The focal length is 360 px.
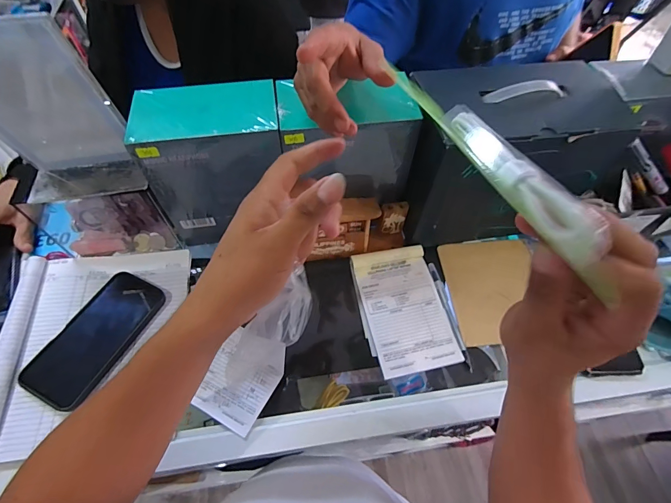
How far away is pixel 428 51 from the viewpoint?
611 millimetres

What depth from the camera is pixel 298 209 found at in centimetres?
24.6

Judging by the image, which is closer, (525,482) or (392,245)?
(525,482)

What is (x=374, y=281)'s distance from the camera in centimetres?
50.4

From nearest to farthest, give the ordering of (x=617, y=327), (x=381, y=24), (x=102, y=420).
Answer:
(x=617, y=327), (x=102, y=420), (x=381, y=24)

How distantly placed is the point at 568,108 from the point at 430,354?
1.079 feet

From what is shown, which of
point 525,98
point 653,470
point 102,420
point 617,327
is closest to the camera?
point 617,327

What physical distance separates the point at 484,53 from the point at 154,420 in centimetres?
69.3

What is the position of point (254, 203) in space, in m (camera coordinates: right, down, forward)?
(-0.060, -0.035, 0.262)

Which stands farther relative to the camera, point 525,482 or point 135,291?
point 135,291

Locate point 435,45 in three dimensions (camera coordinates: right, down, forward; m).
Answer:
(0.169, -0.346, 0.602)

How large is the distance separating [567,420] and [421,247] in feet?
0.922

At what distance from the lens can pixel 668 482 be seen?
1.302 m

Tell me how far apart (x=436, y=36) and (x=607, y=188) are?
0.354 m

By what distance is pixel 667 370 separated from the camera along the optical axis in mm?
465

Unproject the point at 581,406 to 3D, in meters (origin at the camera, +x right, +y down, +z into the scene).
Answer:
(0.821, 0.517, 1.194)

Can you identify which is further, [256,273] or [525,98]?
[525,98]

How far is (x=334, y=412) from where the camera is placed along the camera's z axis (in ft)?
1.392

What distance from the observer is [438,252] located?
54.2cm

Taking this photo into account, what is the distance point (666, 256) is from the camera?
0.795m

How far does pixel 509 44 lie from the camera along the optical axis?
1.989 feet

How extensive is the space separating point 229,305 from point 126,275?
0.322m

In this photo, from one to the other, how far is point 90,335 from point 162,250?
14.2 centimetres
